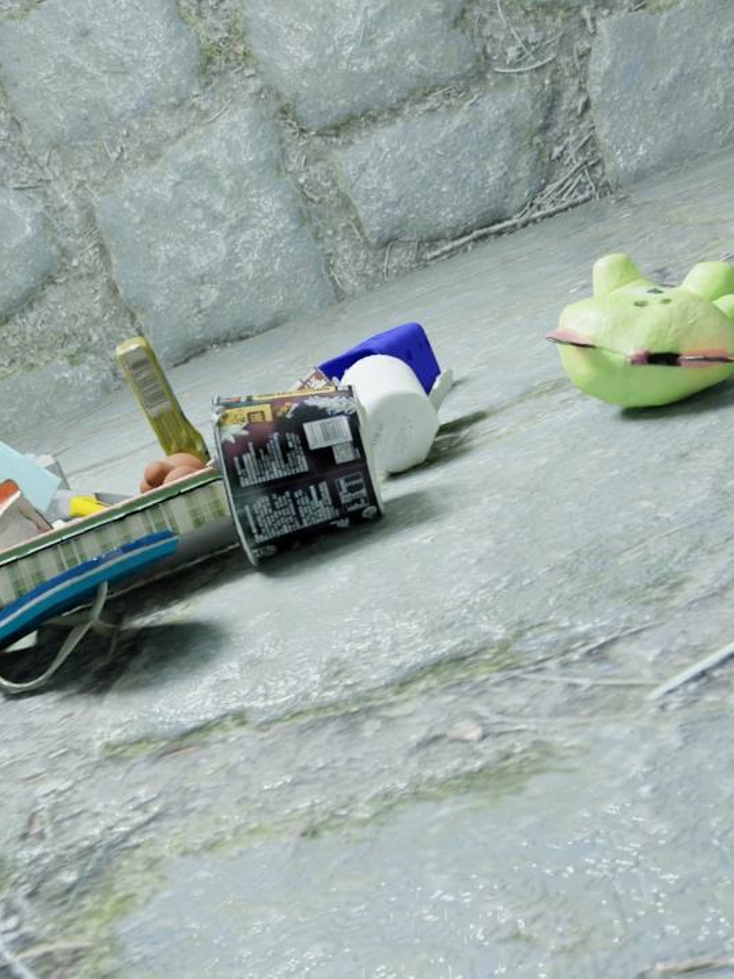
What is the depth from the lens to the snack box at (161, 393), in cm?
141.9
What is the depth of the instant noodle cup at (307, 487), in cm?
96.5
